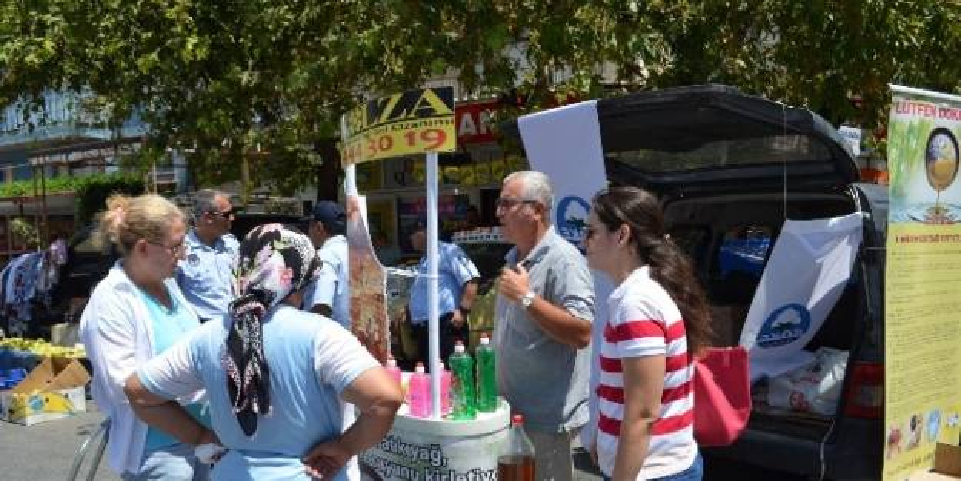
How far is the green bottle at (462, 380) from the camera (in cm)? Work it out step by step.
Edges: (460, 341), (463, 419)
Real span: about 30.4 cm
Span in pixels = sqrt((463 - 460)^2 + (419 - 341)^2) = 78 px
Focal length: about 870 px
Distance from the camera = focal length * real span / span in pixels = 870 * 30.4 / 78 = 339.1 cm
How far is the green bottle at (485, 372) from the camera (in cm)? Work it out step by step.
Edges: (486, 333), (487, 412)
Real span: about 30.9 cm
Span in pixels = sqrt((487 - 486)^2 + (412 - 333)^2) = 79 px
Distance from the camera = focal length * real span / span in pixels = 870 * 30.9 / 79 = 340.3 cm
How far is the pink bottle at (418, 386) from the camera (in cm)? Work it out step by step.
Edges: (419, 362), (418, 417)
Real span: about 21.8 cm
Span in pixels = sqrt((419 - 418)^2 + (417 - 362)^2) = 55 px
Distance from the camera = focal length * real span / span in pixels = 870 * 21.8 / 55 = 344.8 cm
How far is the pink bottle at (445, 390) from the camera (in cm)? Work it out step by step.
Edges: (445, 364), (442, 416)
Real span: about 20.8 cm
Span in pixels = sqrt((445 - 442)^2 + (416 - 364)^2) = 52 px
Distance from the camera = focal length * real span / span in pixels = 870 * 20.8 / 52 = 348.0 cm
